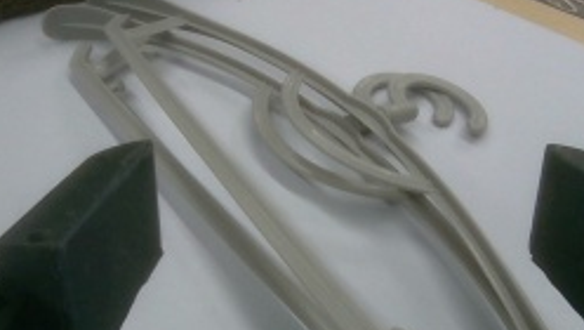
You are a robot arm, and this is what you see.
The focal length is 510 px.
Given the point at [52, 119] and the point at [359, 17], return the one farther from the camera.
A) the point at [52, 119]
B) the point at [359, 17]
B
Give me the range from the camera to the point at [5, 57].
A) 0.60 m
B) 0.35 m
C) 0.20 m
B
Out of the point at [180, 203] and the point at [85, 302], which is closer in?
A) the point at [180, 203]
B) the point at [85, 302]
B
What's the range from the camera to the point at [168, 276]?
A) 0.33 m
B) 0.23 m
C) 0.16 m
B
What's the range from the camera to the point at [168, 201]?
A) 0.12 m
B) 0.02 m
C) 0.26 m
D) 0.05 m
C
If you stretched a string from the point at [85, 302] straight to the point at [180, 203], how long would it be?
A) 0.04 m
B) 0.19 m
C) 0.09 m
B
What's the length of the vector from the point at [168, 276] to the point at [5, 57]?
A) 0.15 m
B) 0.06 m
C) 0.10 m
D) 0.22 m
D
